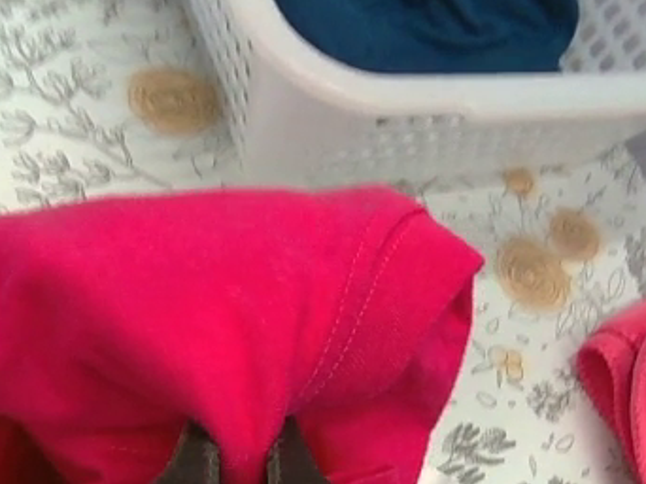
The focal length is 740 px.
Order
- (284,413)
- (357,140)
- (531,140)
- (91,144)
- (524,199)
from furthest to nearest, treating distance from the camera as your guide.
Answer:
(524,199)
(531,140)
(91,144)
(357,140)
(284,413)

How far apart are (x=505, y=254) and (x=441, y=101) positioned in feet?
0.472

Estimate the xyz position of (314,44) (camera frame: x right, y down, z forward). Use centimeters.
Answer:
(-0.5, -8.7, 34.5)

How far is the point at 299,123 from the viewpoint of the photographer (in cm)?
25.9

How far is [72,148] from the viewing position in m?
0.296

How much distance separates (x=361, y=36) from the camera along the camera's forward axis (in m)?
0.363

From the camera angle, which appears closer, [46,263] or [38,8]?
[46,263]

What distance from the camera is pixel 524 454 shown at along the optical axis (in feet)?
0.985

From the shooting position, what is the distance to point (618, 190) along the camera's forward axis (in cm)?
41.2

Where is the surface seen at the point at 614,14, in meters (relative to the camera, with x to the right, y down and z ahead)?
(0.144, -0.112, 0.398)

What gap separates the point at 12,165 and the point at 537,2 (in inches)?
10.77

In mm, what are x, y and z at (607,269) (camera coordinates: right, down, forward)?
(138, 14, 376)

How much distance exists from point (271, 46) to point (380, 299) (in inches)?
3.92

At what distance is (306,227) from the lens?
0.142 m

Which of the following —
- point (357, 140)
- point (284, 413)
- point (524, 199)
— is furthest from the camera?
point (524, 199)

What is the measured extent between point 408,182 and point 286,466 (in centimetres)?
25.1

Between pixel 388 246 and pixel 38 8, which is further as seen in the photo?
pixel 38 8

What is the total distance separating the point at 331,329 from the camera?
0.440 ft

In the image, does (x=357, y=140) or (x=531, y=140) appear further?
(x=531, y=140)

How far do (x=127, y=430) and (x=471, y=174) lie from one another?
0.869ft

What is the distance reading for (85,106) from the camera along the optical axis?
1.016ft

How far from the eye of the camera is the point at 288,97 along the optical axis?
24.2 cm

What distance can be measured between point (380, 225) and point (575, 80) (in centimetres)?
14.2
